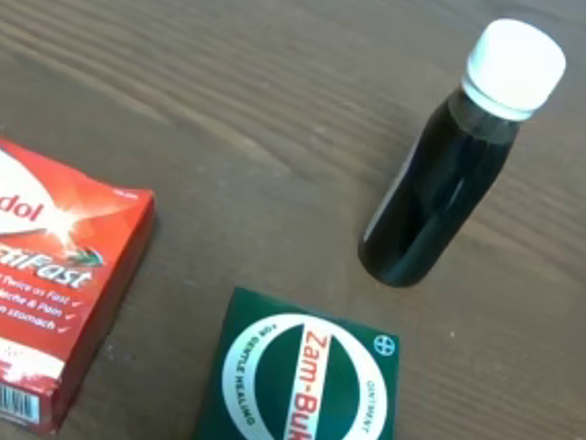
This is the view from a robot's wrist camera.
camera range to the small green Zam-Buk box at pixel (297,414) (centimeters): 21
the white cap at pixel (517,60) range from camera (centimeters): 22
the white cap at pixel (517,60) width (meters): 0.03
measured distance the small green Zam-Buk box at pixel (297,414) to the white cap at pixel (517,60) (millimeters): 135
